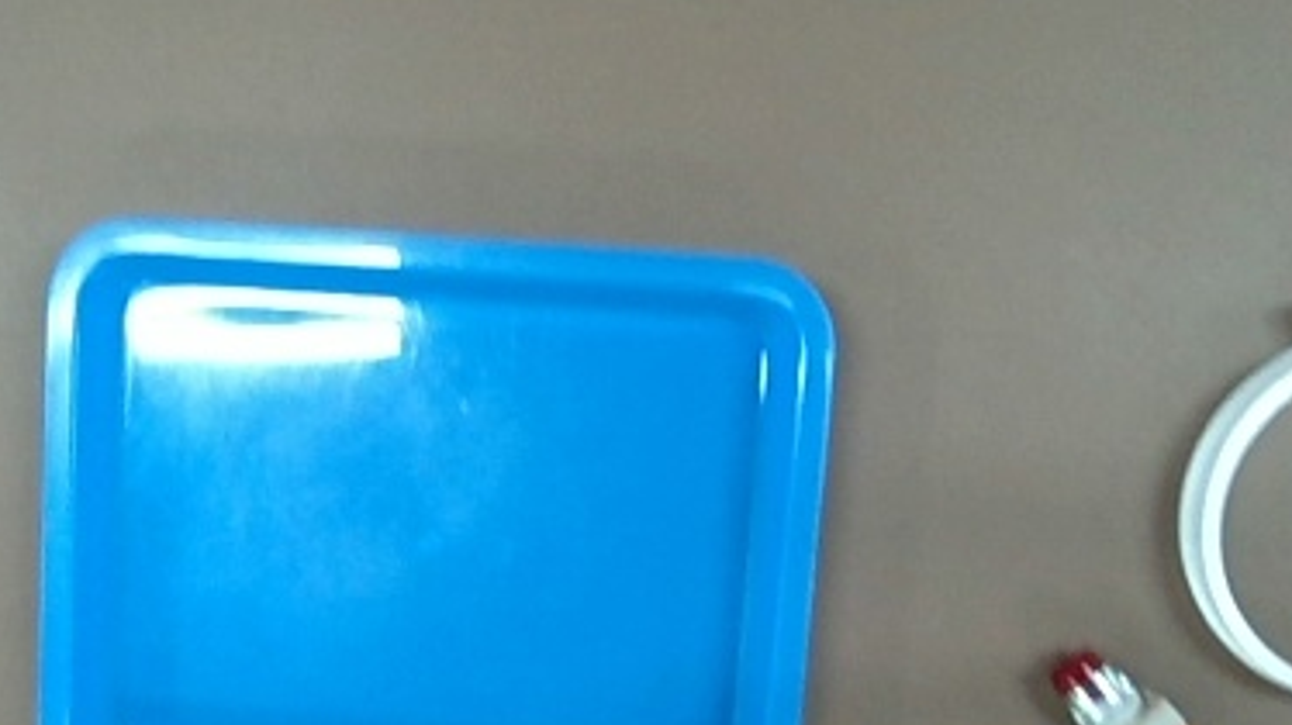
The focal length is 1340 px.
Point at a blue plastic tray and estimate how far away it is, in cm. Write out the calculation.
Position in the image: (433, 526)
Edge pixels: (45, 515), (813, 570)
Size in pixels = sqrt((813 - 45)**2 + (570 - 515)**2) = 770 px
Real size ~ 33.4 cm
Depth = focal length * real size / size in pixels = 1340 * 33.4 / 770 = 58.1 cm
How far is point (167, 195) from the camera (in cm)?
59.1
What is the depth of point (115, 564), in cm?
60.9
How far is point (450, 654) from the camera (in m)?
0.610
